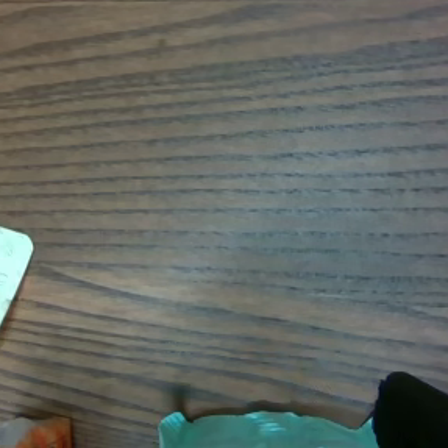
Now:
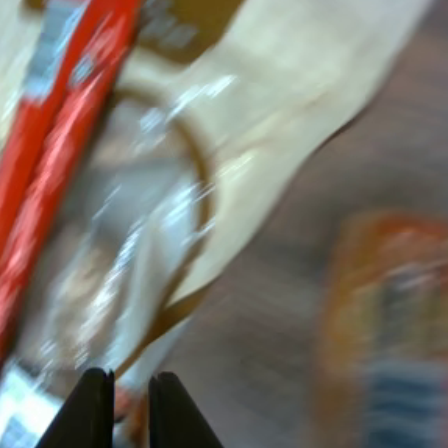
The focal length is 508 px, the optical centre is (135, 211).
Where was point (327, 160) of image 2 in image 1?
out of view
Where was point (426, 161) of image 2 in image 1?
[48, 366]
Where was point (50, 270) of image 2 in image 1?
out of view
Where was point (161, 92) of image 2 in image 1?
out of view
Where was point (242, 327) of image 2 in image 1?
out of view
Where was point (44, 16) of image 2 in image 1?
out of view
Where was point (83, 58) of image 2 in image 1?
out of view
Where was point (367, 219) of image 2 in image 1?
[19, 414]
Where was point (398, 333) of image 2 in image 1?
out of view
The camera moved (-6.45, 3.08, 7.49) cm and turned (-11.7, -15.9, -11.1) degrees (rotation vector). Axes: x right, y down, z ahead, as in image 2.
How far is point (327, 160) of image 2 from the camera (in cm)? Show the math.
In image 1: out of view, so can't triangulate
Estimated depth ~ 15.0 cm
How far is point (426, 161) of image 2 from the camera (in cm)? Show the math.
In image 1: (48, 366)
Lens distortion: small
Corrected for the turn = (48, 366) rotated by (11.7, 15.9, 11.1) degrees = (173, 251)
Parallax in x = 173 - 426 = -253 px
Pixels from centre = 173 - 135 = 38 px
Depth = (focal length * move right - pixels from centre * move ahead) / parallax = (508 * (-6.45) - 38 * 7.49) / (-253) = (-3276.6 - 284.62) / (-253) = -3561.22 / (-253) = 14.1 cm
